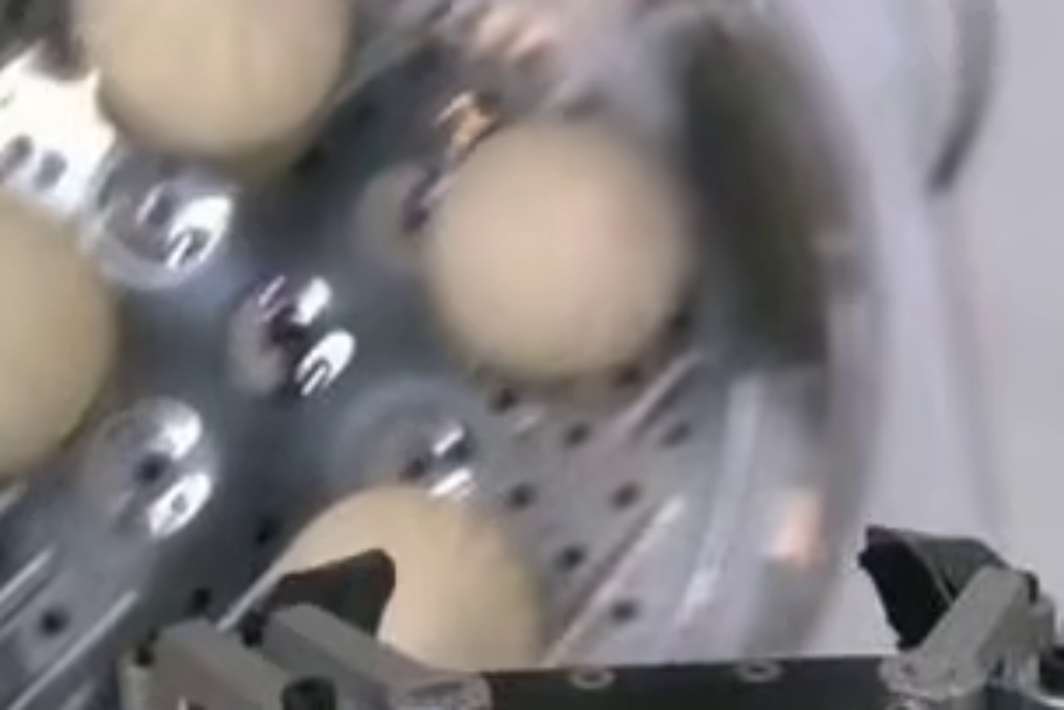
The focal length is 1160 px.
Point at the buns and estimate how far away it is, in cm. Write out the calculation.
Location: (561, 243)
Edges: (448, 186), (666, 325)
Apparent span = √((666 − 448)² + (325 − 186)²) = 259 px
Actual span ≈ 7.1 cm
Depth = focal length × actual span / apparent span = 1160 × 7.1 / 259 = 31.8 cm
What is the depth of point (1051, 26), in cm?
61.7
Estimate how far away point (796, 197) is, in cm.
30.0
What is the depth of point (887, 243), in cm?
57.0
